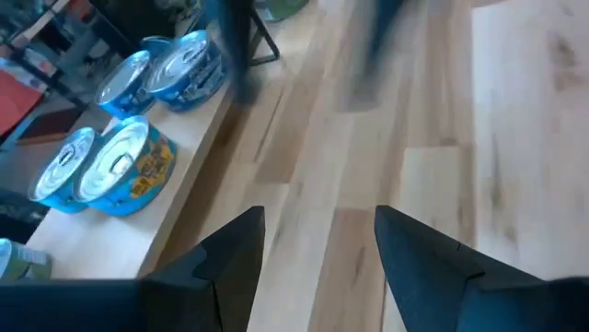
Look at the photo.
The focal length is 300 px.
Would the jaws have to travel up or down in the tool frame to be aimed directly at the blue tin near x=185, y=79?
up
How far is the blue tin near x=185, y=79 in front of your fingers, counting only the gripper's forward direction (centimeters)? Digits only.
18.8
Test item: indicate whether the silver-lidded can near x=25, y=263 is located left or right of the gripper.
left
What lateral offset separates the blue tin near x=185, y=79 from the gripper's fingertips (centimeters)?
left by 11.3
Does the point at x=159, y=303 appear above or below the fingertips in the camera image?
below
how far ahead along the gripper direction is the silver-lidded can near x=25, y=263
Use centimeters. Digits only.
10.5
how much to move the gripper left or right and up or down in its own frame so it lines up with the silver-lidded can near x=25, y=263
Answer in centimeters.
left by 23.4, then down by 10.1
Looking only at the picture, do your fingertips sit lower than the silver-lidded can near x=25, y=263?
no
